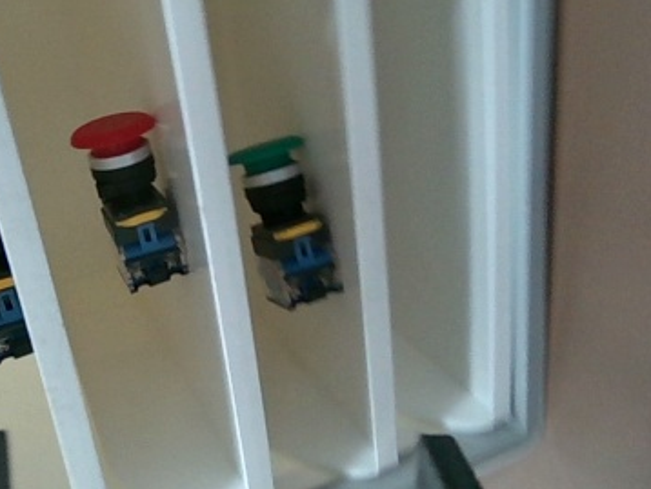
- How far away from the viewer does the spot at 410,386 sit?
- 400 millimetres
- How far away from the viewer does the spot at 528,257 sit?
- 333 millimetres
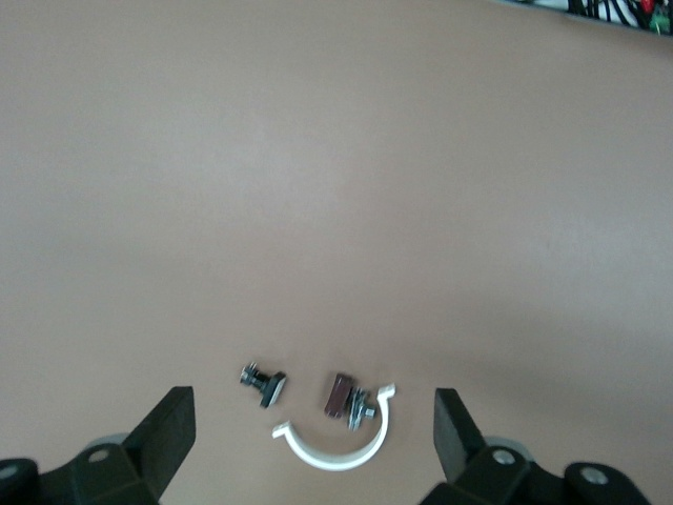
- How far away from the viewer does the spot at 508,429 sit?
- 606 millimetres
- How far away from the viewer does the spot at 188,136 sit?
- 620 millimetres
